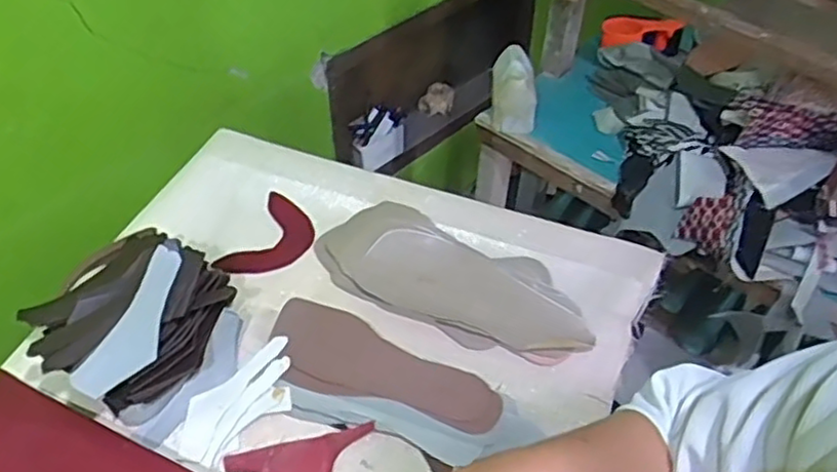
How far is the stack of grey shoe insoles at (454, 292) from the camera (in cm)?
80.5
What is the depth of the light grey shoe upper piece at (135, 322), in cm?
67.1
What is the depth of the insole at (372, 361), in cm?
73.7
